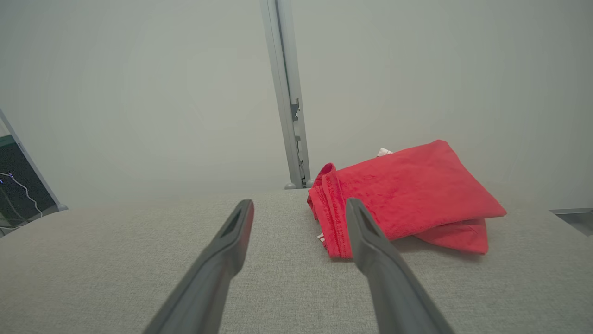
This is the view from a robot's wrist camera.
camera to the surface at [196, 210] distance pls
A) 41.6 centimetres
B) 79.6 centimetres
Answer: A
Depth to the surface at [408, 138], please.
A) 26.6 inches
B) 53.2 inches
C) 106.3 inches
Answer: A
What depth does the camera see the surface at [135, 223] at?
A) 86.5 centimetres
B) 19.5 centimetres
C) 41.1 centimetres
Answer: C
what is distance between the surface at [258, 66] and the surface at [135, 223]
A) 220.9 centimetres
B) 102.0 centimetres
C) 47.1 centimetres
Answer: C
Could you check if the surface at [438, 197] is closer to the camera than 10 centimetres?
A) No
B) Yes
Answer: A
